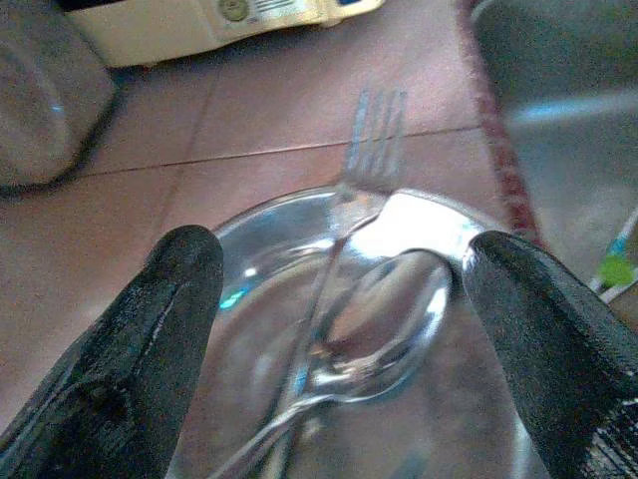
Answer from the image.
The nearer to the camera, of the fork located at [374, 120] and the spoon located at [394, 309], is the spoon.
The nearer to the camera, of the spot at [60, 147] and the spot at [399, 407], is the spot at [399, 407].
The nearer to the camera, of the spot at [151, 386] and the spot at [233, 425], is the spot at [151, 386].
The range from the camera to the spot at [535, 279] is 74 mm.
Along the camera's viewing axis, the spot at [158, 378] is 66 mm out.
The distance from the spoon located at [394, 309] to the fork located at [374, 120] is 131 mm.
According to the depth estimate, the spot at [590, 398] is 61 mm from the camera.
